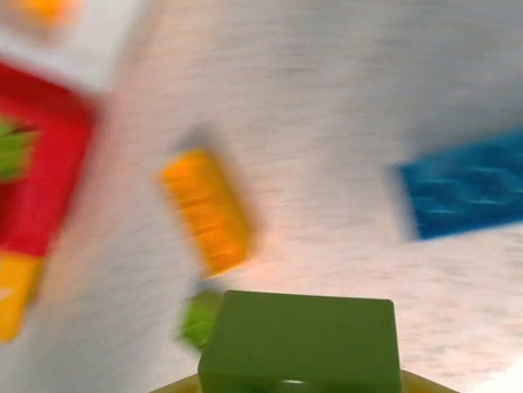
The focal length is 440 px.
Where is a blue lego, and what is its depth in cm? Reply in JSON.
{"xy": [501, 178], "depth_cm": 14.9}
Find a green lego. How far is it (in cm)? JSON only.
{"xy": [301, 365], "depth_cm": 6.6}
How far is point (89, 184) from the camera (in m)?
0.300
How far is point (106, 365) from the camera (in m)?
0.360
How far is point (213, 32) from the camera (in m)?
0.215
